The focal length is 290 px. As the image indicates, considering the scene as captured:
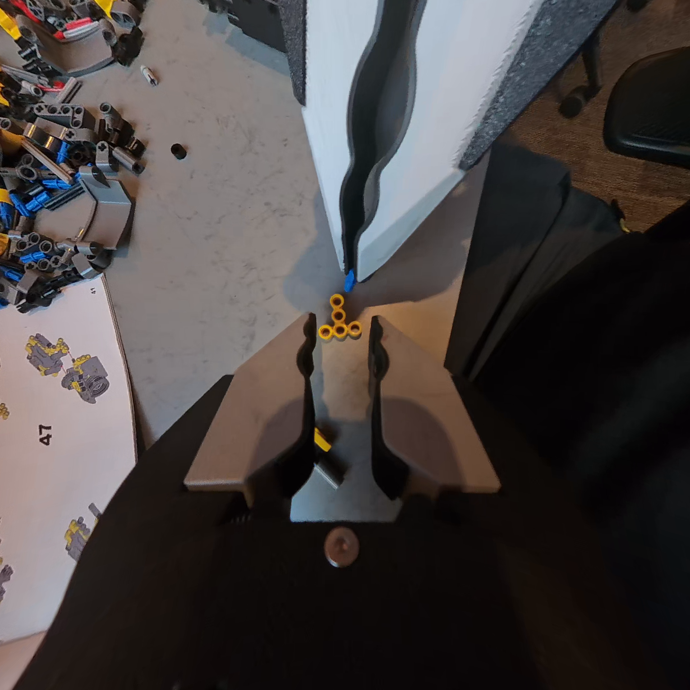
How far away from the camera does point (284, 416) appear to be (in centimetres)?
7.9

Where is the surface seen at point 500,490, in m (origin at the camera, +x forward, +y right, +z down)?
(0.062, 0.034, 0.031)

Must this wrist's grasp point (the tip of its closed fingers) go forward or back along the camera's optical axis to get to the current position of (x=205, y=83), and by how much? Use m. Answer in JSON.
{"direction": "forward", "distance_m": 0.028}

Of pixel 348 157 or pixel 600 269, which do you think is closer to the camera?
pixel 348 157

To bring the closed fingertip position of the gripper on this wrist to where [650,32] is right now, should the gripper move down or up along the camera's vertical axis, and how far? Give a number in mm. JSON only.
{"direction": "up", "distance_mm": 926}

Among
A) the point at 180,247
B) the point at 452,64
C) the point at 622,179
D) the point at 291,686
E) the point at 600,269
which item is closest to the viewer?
the point at 291,686

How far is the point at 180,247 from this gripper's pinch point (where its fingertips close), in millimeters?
108

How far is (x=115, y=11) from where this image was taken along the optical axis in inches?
7.00

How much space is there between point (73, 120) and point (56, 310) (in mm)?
115

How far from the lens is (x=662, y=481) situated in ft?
0.403

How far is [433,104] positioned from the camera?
0.079m

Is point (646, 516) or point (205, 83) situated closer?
point (646, 516)

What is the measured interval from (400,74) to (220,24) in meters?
0.164

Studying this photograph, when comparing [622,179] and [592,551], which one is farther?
[622,179]

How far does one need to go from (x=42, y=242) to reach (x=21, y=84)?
4.49 inches

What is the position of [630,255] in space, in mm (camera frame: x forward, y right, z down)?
(227, 224, -70)

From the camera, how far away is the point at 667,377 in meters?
0.135

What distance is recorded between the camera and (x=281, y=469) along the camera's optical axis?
0.221 ft

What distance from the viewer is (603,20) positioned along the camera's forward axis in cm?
5.9

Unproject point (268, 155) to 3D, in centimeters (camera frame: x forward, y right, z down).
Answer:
(17.5, -4.6, -11.4)

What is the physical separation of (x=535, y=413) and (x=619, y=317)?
0.243 ft

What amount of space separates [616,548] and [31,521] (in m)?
0.285

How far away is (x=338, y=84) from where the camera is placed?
0.090 meters

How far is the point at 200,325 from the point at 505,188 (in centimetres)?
25.7

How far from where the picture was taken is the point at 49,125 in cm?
17.4

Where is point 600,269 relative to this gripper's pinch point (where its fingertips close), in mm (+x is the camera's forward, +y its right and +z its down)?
(76, 202, -44)

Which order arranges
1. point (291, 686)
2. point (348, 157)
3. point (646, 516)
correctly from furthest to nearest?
point (646, 516) → point (348, 157) → point (291, 686)
